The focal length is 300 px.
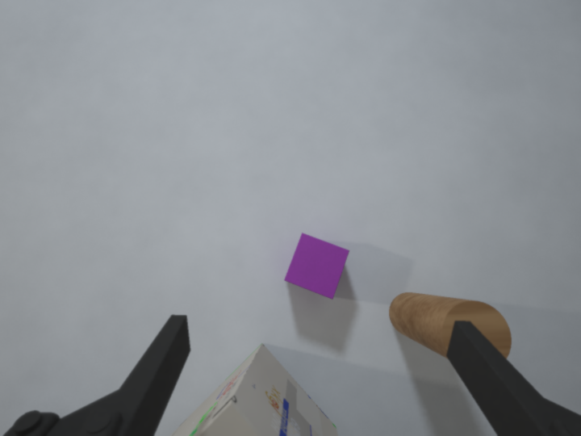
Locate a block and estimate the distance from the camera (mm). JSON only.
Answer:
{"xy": [316, 266], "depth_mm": 175}

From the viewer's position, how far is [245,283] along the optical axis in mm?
204

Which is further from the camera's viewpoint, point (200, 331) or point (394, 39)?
point (394, 39)

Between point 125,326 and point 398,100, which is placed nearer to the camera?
point 125,326

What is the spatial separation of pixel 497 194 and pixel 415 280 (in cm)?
8.7

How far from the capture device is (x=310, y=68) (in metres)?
0.235

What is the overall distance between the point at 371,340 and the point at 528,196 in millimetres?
151

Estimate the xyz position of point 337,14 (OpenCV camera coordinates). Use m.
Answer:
(0.039, -0.167, 0.244)

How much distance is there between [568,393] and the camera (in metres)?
0.186

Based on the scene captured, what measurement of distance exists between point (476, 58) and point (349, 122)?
0.115 m

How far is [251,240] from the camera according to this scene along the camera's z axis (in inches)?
8.25

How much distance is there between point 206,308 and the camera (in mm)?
201

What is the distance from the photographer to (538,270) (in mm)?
201

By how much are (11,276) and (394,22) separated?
0.346 m

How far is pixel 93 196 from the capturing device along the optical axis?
21.9 centimetres

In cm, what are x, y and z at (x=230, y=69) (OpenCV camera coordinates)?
(-4.8, -11.9, 23.7)

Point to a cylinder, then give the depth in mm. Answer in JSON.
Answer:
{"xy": [440, 317], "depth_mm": 130}

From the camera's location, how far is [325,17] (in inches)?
9.62
